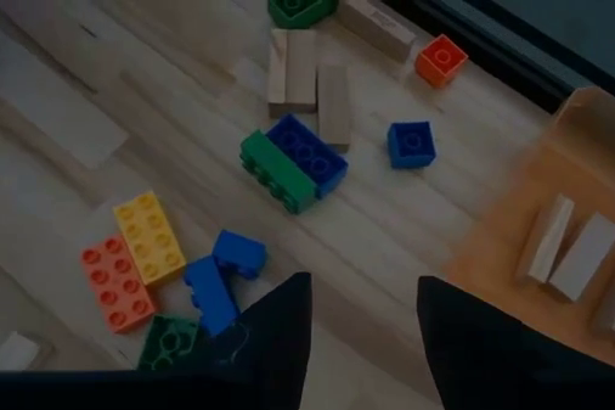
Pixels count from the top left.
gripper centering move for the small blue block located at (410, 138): right by 5 cm, up by 1 cm
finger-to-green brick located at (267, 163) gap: 20 cm
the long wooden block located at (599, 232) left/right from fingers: right by 20 cm
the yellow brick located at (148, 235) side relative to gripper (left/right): left
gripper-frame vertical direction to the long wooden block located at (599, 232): down
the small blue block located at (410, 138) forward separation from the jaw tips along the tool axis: 22 cm
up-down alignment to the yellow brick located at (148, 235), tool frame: down by 5 cm
